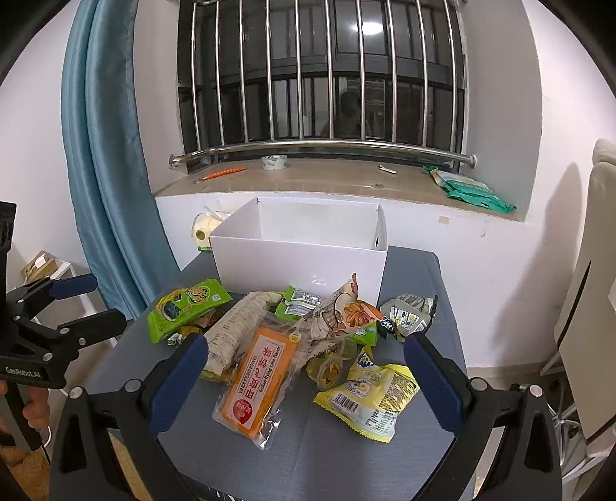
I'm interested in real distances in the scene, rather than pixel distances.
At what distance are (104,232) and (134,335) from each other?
0.460 meters

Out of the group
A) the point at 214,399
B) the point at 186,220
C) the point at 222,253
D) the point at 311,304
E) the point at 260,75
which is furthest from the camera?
the point at 260,75

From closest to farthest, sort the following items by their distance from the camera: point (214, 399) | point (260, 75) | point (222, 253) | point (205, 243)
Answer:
point (214, 399) → point (222, 253) → point (205, 243) → point (260, 75)

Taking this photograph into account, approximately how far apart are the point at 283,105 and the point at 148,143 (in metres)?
0.565

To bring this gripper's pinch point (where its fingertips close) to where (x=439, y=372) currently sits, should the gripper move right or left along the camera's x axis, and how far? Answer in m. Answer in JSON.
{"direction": "right", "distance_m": 0.050}

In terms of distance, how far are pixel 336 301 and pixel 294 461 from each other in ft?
0.634

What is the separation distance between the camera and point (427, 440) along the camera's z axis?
0.195 metres

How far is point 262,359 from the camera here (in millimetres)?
251

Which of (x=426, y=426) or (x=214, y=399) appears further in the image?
(x=214, y=399)

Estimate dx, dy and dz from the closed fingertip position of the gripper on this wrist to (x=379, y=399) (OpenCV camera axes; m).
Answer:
(0.078, 0.101, 0.079)

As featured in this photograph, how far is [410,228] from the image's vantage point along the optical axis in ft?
1.776

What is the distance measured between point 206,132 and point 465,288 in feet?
4.135

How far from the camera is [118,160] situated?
0.483 meters

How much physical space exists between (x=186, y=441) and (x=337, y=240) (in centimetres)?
48.6

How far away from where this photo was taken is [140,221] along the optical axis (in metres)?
0.618

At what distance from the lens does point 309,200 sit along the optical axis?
1.665 feet

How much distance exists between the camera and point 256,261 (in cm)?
37.7

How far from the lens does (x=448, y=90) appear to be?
25.94 inches

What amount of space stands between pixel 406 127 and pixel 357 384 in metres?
0.939

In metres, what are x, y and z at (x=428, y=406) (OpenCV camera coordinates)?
(0.159, 0.177, 0.233)

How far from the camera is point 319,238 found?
1.797ft

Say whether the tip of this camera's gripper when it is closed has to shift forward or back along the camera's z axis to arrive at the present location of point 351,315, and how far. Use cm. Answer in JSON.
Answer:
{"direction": "forward", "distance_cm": 12.0}

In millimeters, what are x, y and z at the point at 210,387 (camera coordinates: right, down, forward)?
(-124, 161, 271)

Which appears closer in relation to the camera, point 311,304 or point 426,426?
point 426,426

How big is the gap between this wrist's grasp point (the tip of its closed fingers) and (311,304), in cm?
22.4

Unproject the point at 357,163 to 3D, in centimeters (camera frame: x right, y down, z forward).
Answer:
(21.6, -41.1, 87.1)
